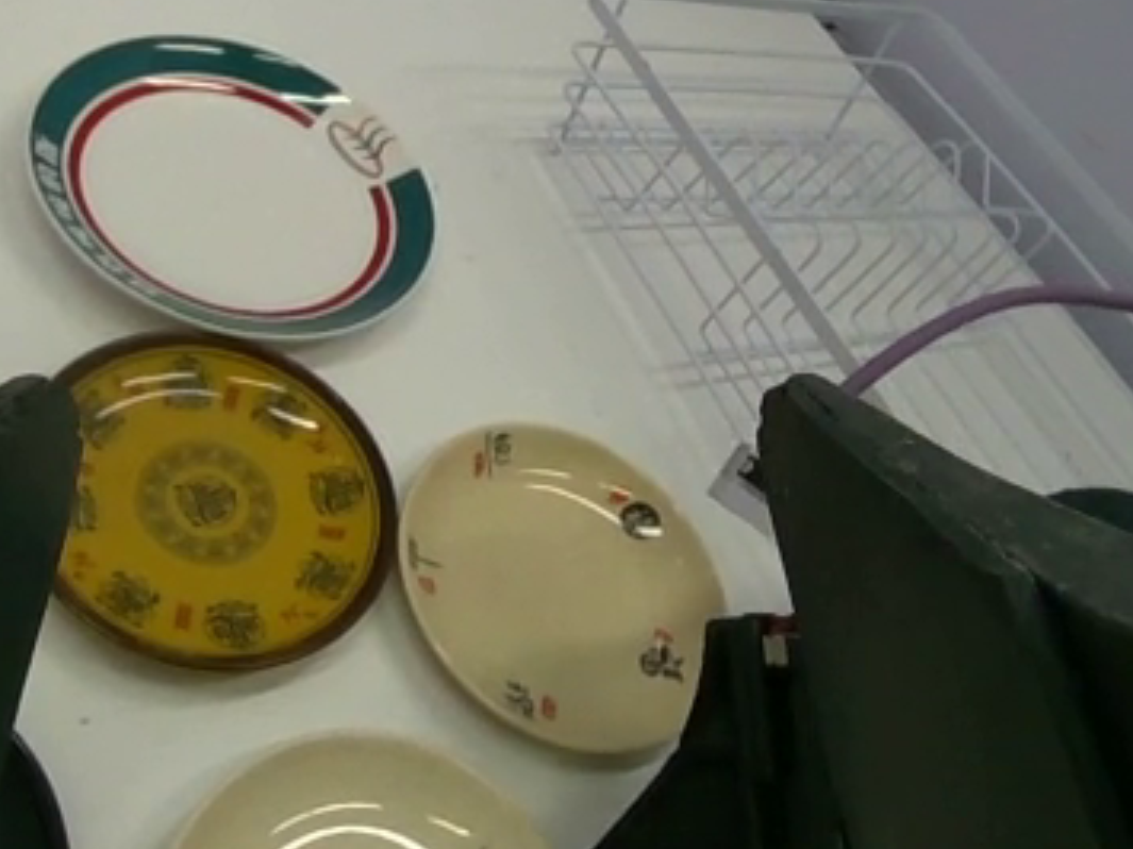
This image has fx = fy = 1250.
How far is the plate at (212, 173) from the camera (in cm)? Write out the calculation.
Actual size ~ 19.5 cm
Edge pixels: (45, 95), (417, 281)
Apparent size = sqrt((417 - 45)**2 + (281 - 95)**2) = 416 px
Distance from the camera = focal length * actual size / apparent size = 1250 * 19.5 / 416 = 58.6 cm
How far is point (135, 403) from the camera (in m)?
0.506
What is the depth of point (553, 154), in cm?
75.1
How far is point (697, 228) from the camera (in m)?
0.749
